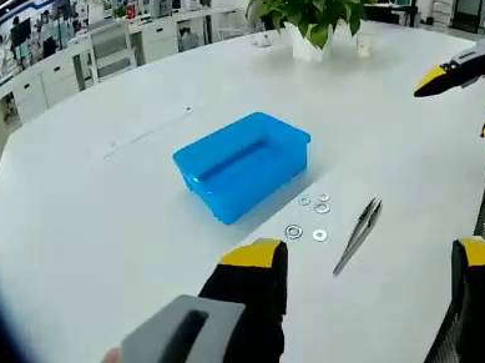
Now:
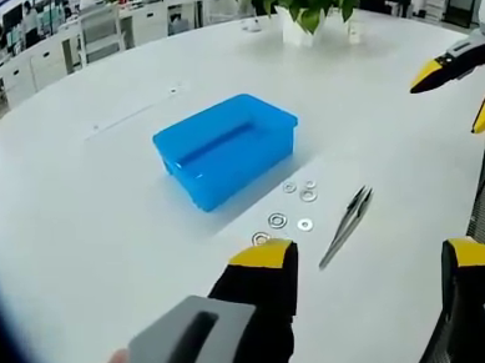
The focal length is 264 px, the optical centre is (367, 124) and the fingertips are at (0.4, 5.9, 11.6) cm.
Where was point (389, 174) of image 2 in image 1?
[397, 185]
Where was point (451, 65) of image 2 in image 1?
[456, 71]
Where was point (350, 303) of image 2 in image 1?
[361, 308]
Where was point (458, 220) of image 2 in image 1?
[463, 229]
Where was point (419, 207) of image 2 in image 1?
[426, 217]
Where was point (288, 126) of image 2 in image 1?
[301, 142]
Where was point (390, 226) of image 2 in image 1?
[399, 235]
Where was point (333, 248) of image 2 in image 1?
[346, 256]
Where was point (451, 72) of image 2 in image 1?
[456, 79]
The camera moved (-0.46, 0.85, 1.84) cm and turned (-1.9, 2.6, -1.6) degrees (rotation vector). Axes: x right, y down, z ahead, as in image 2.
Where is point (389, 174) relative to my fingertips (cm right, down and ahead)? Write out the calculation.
Match in image 1: (397, 185)
Lens distortion: small
Corrected for the turn = (397, 185) rotated by (1.9, -2.6, 1.6) degrees = (383, 176)
Parallax in x = 383 - 389 = -6 px, too small to triangulate
Estimated depth ≈ 34.5 cm
Right of the camera = (x - centre x) × depth / focal length = (389 - 367) × 34.5 / 264 = 2.9 cm
Down from the camera = (y - centre y) × depth / focal length = (174 - 124) × 34.5 / 264 = 6.5 cm
Offset = (right, down, depth) - fingertips = (2.9, 6.5, 34.5) - (0.4, 5.9, 11.6) = (2.5, 0.6, 22.9) cm
If I closed now, would that point be between the fingertips? no
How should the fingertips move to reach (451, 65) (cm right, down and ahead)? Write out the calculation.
Match in image 1: (456, 71)
Lens distortion: too large to triangulate
Estimated depth ≈ 27.9 cm
Right of the camera ≈ 9.4 cm
Down from the camera ≈ -6.6 cm
Offset = (right, down, depth) - fingertips = (9.4, -6.6, 27.9) - (0.4, 5.9, 11.6) = (9.0, -12.5, 16.3) cm
If I closed now, would that point be between the fingertips? no
